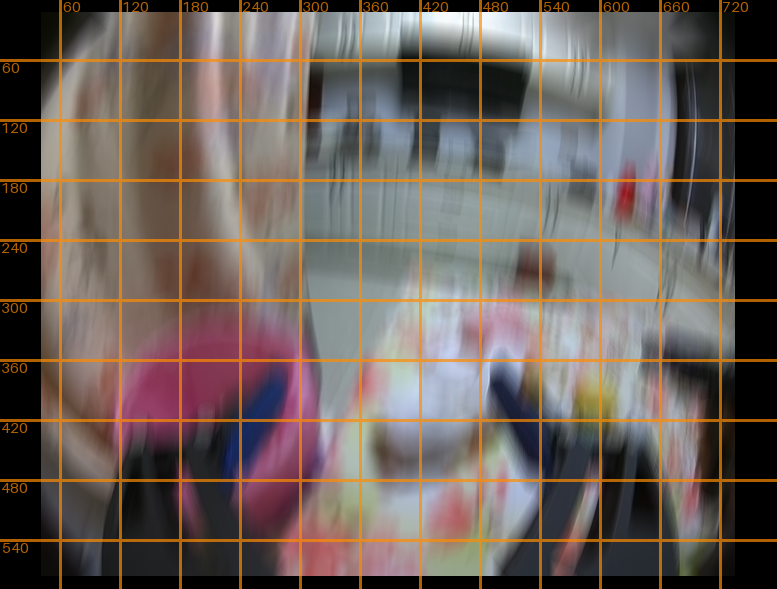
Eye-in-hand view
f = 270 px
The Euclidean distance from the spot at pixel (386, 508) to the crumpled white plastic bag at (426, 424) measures 4 inches.
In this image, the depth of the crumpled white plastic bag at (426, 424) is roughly 9 inches.
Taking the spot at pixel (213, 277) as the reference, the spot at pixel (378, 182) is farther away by 50 inches.
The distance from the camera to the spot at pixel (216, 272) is 13 inches.
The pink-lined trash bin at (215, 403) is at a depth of 13 inches.
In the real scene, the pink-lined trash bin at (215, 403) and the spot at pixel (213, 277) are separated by 7 inches, point to point.
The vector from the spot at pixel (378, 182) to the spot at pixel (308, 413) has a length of 64 inches.
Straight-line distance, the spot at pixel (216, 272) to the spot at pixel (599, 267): 69 inches.
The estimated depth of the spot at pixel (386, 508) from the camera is 8 inches.
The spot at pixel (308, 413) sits 8 inches from the camera.
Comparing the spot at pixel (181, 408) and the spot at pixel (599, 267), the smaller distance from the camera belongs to the spot at pixel (181, 408).
